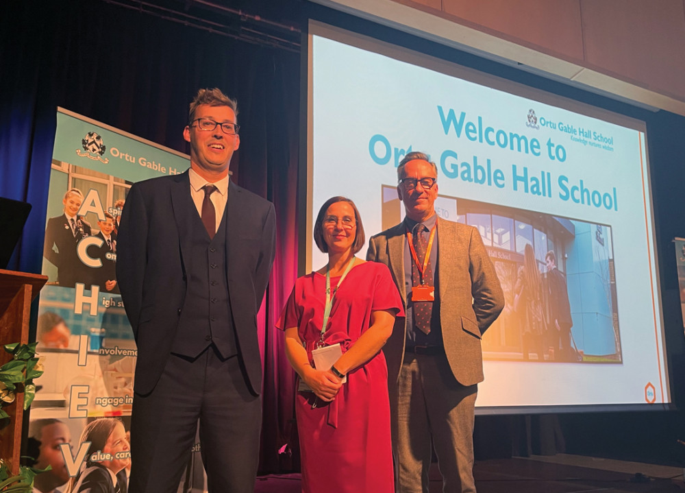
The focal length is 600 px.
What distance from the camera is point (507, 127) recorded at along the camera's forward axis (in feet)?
14.2

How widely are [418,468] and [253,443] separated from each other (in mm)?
986

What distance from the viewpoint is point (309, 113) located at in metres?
3.54

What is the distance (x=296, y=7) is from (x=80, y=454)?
3.22 m

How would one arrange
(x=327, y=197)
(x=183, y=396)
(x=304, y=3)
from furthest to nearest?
(x=304, y=3) > (x=327, y=197) > (x=183, y=396)

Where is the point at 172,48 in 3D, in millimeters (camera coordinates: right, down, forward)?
(-1152, -1345, 4090)

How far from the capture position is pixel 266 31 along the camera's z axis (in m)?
4.30

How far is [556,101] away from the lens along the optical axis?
4629 mm

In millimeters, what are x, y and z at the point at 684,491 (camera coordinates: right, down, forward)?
(2251, 1614, 3961)

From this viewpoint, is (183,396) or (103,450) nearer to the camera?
(183,396)

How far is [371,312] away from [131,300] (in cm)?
106

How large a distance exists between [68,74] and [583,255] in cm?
371

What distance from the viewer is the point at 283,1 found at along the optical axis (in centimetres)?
433

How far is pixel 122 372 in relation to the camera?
282 centimetres

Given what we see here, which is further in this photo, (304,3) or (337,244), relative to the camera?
(304,3)

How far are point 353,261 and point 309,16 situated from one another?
2.13 m

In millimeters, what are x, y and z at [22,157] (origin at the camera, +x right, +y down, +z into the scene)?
(-1864, -518, 3504)

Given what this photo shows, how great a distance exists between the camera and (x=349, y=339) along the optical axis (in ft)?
8.91

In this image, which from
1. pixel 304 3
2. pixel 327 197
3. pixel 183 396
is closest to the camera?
pixel 183 396

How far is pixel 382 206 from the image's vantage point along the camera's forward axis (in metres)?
3.64

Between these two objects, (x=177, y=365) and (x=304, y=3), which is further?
(x=304, y=3)

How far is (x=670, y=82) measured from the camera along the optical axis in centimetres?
511

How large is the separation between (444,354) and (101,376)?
1.64 meters
